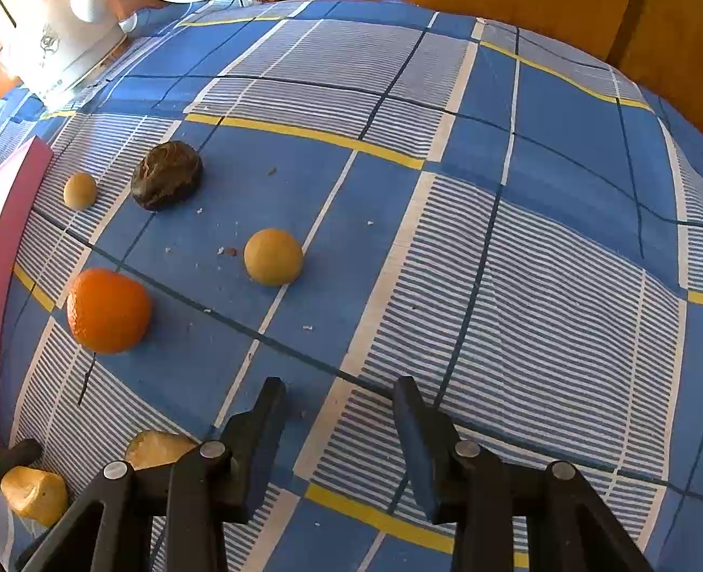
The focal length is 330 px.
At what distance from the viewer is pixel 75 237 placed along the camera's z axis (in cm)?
16.3

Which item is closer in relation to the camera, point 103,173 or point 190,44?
point 103,173

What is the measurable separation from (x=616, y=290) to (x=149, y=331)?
0.759 feet

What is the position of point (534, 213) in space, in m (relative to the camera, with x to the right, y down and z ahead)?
(0.092, -0.037, 0.146)

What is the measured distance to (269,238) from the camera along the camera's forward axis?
130mm

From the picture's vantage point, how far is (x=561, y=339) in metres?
0.124

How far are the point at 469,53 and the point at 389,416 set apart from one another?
0.829ft

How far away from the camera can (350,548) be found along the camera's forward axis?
9.8 cm

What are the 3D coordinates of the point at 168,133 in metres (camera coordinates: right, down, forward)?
(-0.126, -0.108, 0.189)

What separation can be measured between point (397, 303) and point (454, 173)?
7.5 centimetres

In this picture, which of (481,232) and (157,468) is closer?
(157,468)

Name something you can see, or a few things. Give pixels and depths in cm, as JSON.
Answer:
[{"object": "dark wrinkled fruit", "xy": [167, 182], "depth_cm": 14.9}]

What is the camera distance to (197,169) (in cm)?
15.7

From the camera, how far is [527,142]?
16.3 cm

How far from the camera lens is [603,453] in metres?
0.101

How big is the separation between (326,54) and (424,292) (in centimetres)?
19.6

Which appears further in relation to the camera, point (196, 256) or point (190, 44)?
point (190, 44)

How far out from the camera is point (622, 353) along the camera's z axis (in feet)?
0.388
